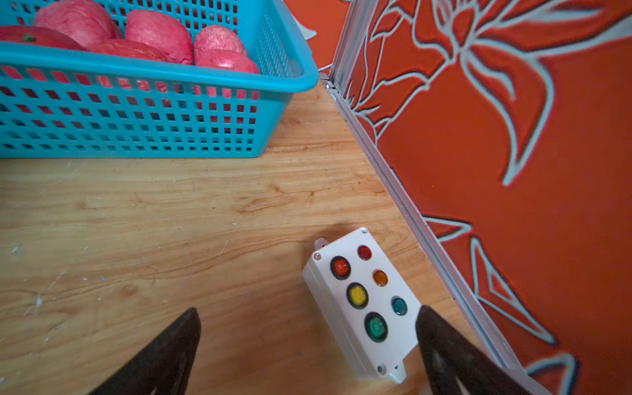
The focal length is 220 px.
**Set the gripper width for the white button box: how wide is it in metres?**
0.066

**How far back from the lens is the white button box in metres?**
0.156

